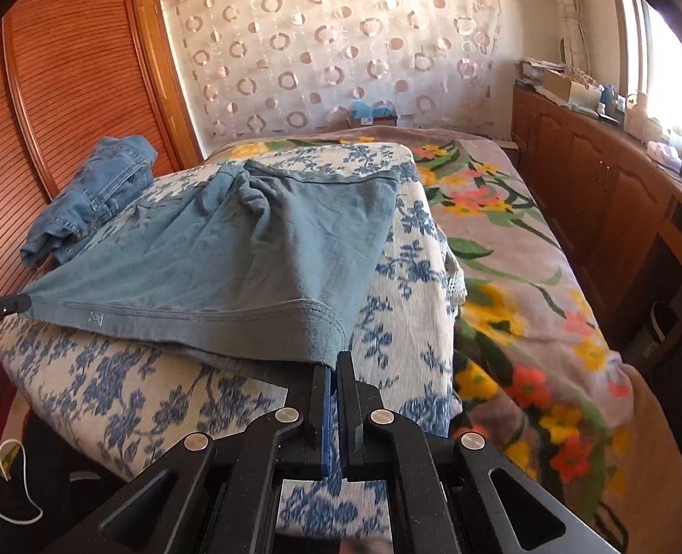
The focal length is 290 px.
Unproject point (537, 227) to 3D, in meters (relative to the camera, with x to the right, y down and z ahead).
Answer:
(0.552, -0.140, 0.676)

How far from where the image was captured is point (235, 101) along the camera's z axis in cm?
188.1

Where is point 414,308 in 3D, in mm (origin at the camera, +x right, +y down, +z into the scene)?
(50, 21, 192)

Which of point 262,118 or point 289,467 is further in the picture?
point 262,118

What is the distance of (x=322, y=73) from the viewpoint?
169.3cm

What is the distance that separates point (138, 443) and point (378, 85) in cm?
218.3

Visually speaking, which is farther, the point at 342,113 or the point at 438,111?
the point at 342,113

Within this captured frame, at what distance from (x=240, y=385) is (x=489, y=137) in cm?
224.3

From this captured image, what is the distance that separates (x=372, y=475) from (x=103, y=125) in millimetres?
1393

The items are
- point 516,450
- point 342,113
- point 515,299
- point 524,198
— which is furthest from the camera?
point 342,113

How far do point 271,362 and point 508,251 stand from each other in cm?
65.2

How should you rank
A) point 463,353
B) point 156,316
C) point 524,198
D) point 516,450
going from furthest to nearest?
point 524,198 → point 463,353 → point 516,450 → point 156,316

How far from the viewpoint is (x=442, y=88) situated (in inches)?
63.25

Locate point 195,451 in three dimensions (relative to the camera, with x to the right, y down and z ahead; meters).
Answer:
(-0.038, 0.046, 0.060)

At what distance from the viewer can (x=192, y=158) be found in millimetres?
2102

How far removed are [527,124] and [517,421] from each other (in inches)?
73.93

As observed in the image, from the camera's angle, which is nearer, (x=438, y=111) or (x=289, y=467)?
(x=289, y=467)

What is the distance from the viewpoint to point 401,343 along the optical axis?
0.571 ft

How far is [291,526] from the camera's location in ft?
0.332

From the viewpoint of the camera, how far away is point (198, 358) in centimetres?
16.1

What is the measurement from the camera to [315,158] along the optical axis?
415mm

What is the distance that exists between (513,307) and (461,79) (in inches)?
71.04

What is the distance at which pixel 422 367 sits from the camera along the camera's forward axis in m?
0.160
